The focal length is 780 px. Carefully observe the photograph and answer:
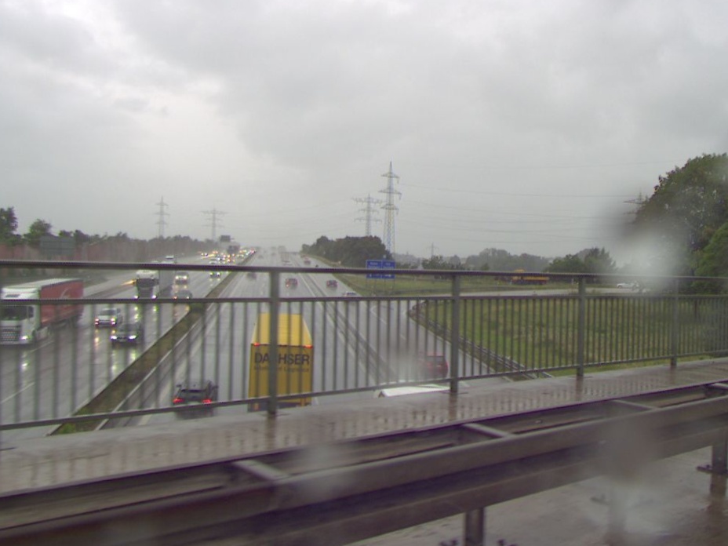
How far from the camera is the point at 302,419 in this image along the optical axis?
3108cm

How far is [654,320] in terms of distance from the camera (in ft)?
36.6

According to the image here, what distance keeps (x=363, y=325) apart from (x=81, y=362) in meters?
2.86

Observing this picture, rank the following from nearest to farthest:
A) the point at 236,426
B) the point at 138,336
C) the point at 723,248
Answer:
the point at 138,336 < the point at 236,426 < the point at 723,248

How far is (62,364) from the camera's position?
5.99 m

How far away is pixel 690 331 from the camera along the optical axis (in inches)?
466

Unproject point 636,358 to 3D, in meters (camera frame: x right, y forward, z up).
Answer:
(3.81, 10.74, -1.15)

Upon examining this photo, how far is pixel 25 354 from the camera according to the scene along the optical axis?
19.1 ft

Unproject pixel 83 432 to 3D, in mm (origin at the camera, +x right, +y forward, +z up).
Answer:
(-9894, 27852, -5423)

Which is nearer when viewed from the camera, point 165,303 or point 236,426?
point 165,303

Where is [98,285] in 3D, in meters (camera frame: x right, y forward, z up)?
(-2.07, 6.17, -0.10)

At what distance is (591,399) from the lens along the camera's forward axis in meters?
7.97

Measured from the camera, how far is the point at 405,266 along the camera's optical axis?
26.4 ft

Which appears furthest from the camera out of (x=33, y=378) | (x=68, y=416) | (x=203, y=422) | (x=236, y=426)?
(x=203, y=422)

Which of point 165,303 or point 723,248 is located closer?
point 165,303

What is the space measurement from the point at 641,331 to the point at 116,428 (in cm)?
2560

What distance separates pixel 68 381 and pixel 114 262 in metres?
0.94

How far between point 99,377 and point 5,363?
0.68 m

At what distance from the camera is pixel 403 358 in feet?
26.6

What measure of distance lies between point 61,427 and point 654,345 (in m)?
22.1

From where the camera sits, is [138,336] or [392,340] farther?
[392,340]

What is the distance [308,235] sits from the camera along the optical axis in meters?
31.2

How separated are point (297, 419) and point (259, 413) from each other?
152cm
